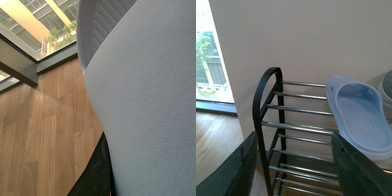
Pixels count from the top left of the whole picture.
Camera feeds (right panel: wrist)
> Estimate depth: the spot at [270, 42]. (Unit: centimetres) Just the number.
44.7
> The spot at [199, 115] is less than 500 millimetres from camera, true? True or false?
false
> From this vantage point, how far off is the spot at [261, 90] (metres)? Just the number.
0.321
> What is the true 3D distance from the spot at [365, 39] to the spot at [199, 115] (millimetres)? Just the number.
1150
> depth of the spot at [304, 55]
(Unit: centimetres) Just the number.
45.3
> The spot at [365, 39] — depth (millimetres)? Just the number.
409
